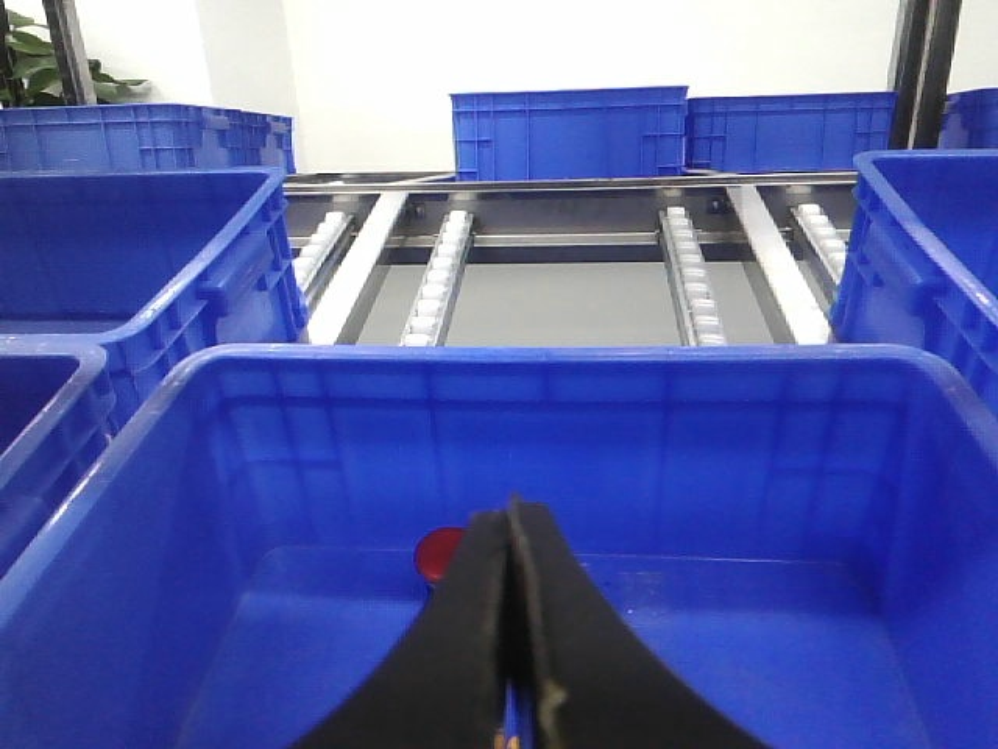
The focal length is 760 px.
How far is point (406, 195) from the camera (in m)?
1.024
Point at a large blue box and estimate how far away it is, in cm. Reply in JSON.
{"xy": [920, 280], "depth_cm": 51.5}
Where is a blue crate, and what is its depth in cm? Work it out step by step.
Pixel: (604, 131)
Opposite edges: (454, 138), (683, 130)
Size in pixels = sqrt((683 - 454)^2 + (138 - 130)^2) = 229 px
Real size: about 38.0 cm
Distance from the camera = focal length * real size / size in pixels = 760 * 38.0 / 229 = 126.1 cm
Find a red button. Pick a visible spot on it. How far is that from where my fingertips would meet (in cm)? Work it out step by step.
Where the fingertips would meet: pixel (509, 566), depth: about 11.7 cm
Red button: pixel (434, 550), depth: about 42.0 cm
Forward = object depth - fingertip depth = 42.0 - 11.7 = 30.3 cm
Right of the fingertips: about -3.9 cm
Down from the fingertips: about 7.3 cm
Total distance = sqrt(forward^2 + right^2 + down^2) = sqrt(30.3^2 + (-3.9)^2 + 7.3^2) = 31.4 cm
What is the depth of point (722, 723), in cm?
6.4
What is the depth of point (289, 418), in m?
0.460
